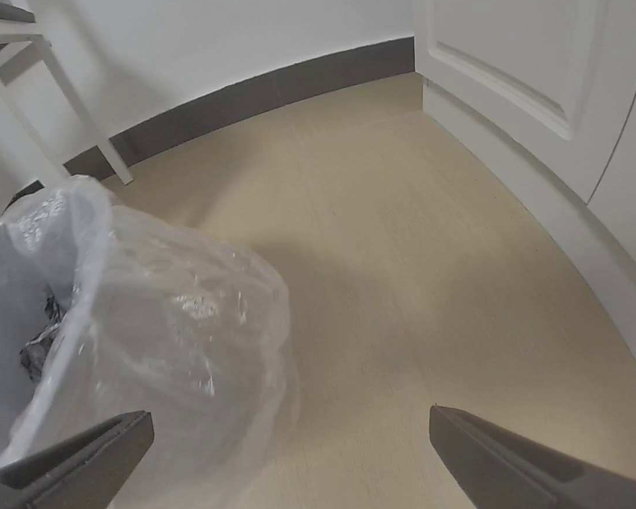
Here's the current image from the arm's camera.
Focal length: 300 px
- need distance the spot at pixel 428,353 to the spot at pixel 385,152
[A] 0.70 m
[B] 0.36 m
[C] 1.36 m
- [B] 0.36 m
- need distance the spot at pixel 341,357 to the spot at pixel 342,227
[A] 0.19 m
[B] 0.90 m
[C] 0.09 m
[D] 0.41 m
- [A] 0.19 m
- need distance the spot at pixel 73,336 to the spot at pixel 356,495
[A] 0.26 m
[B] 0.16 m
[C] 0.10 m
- [A] 0.26 m
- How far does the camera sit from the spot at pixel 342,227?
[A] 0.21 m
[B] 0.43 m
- [B] 0.43 m
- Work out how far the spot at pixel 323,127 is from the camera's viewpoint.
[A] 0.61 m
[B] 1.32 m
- [A] 0.61 m
